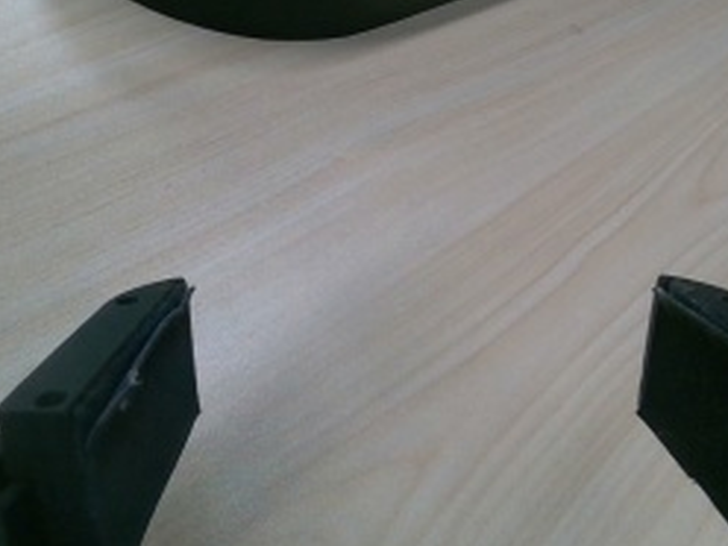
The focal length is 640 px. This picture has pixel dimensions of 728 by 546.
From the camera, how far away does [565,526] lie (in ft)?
0.493

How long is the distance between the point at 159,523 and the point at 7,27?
13.6 centimetres

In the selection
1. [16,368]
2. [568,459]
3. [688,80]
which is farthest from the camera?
[688,80]

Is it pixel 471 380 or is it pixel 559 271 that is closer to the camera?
pixel 471 380

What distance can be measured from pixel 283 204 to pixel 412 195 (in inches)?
1.52

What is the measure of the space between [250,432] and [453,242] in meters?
0.078

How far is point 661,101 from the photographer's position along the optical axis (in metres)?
0.242

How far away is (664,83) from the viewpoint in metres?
0.248

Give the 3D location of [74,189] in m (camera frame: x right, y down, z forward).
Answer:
(-0.070, -0.020, 0.154)

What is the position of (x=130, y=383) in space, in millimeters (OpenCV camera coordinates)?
(-27, 13, 74)

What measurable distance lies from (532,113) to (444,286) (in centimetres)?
8.1

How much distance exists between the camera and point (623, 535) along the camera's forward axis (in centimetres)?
15.4

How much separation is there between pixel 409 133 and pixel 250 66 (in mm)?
51

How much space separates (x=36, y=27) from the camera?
0.566ft

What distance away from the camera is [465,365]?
6.41 inches

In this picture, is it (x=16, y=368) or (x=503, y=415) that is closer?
(x=16, y=368)

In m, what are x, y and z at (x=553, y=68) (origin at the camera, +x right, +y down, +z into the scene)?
(0.069, -0.074, 0.232)

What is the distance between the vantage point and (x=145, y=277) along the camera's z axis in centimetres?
14.9

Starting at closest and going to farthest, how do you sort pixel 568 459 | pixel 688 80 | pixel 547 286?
pixel 568 459 → pixel 547 286 → pixel 688 80

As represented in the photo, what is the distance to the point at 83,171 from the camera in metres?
0.157

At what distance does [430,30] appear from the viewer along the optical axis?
222 mm

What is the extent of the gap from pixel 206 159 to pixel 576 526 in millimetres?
131

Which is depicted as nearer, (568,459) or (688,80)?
(568,459)
